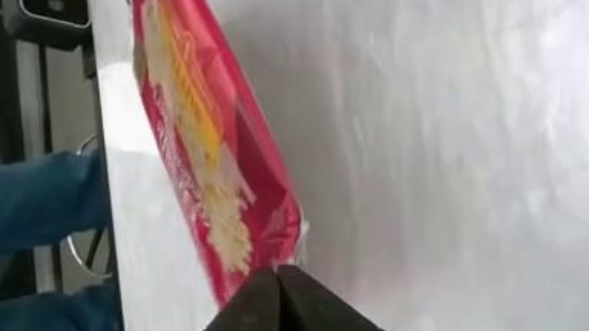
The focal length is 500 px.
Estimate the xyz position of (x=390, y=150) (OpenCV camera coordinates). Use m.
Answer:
(0.033, -0.005, 0.181)

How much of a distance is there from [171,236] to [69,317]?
72.8cm

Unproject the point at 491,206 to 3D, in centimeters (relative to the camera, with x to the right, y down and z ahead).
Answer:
(5.9, 1.3, 16.0)

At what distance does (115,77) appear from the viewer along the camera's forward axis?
0.284m

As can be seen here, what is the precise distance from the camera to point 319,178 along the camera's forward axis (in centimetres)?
19.8

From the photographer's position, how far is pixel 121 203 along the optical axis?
0.277 m

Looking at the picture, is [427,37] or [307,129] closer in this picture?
[427,37]

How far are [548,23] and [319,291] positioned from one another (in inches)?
4.42

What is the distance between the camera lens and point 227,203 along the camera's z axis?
0.148m

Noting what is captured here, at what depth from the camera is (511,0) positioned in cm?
16.1

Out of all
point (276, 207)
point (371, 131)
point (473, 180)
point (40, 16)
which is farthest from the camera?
point (40, 16)

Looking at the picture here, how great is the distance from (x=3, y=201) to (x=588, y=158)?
780 millimetres

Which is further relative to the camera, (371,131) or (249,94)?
(371,131)

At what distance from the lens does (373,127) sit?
0.186m

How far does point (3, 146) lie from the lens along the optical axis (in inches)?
37.86

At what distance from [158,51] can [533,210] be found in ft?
0.434

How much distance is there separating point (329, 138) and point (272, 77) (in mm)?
40

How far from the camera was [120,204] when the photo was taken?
27.8cm

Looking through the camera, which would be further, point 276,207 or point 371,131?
point 371,131

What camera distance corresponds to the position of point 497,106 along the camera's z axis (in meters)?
0.161

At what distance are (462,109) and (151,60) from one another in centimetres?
11.2

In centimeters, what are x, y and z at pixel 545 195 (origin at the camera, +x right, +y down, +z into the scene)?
(7.0, 0.9, 15.2)

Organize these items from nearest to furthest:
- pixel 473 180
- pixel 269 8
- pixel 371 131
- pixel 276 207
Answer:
pixel 276 207 → pixel 473 180 → pixel 371 131 → pixel 269 8
